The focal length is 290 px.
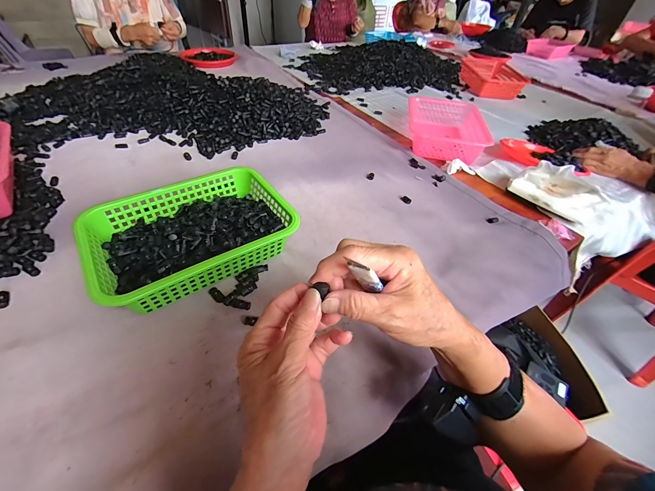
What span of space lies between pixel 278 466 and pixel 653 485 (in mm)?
284

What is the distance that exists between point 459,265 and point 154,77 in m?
1.094

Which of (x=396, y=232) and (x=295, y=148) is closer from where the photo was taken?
(x=396, y=232)

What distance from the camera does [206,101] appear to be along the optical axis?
2.967ft

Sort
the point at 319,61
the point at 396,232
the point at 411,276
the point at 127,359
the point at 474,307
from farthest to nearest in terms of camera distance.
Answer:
the point at 319,61 > the point at 396,232 > the point at 474,307 > the point at 127,359 > the point at 411,276

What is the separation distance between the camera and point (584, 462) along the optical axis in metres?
0.265

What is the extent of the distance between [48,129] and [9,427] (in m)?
0.883

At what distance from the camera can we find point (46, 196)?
0.596m

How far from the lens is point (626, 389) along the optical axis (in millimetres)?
1179

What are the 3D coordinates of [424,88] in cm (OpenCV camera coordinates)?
(45.8, -73.8, 138.7)

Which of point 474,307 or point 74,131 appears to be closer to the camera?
point 474,307

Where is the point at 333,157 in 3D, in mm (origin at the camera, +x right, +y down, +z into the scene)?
(17, -240, 803)

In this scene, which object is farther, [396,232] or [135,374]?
[396,232]

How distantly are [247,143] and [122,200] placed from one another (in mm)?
403

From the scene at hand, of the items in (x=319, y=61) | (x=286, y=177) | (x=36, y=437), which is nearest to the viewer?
(x=36, y=437)

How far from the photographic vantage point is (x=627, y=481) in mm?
232

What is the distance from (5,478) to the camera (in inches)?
11.43

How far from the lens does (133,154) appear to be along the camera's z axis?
75.6 centimetres

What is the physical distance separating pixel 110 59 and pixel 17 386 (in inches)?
69.57

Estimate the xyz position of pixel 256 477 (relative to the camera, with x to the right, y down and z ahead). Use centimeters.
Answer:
(-4.2, 13.9, 17.6)

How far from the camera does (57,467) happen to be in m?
0.303

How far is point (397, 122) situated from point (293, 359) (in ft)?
3.405

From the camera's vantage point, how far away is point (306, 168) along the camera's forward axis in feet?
2.454
